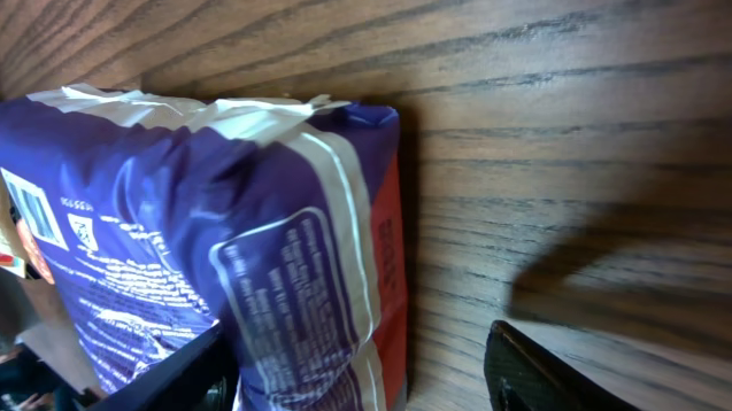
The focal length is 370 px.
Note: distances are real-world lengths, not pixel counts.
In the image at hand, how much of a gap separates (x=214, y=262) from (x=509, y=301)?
0.245ft

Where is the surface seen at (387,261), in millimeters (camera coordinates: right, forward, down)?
(6, 96, 14)

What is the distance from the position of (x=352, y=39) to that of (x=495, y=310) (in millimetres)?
82

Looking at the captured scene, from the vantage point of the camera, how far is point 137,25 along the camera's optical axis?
137 millimetres

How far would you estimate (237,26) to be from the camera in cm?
11.1

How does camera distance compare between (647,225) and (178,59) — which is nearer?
(647,225)

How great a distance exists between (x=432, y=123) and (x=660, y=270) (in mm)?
58

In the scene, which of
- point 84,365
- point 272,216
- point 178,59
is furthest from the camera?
point 84,365

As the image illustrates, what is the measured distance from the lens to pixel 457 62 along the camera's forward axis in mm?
82

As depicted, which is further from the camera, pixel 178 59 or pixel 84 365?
pixel 84 365

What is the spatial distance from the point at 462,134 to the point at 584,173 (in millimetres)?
27

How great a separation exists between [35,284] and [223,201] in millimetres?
536

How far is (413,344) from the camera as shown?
0.417 feet

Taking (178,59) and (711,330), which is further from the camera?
(178,59)

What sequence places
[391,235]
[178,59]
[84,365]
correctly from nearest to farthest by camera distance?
[391,235] → [178,59] → [84,365]

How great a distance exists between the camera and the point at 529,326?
0.100 m

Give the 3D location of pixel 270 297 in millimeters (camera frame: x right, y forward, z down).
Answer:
(-20, 76, 19)

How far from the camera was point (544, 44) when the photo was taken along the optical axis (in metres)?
0.072

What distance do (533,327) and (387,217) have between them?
0.049 m

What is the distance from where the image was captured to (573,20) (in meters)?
0.068

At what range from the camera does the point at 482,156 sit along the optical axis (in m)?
0.088

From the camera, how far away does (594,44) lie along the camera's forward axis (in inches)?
2.66

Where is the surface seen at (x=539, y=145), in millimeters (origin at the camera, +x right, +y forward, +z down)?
(37, 80, -13)
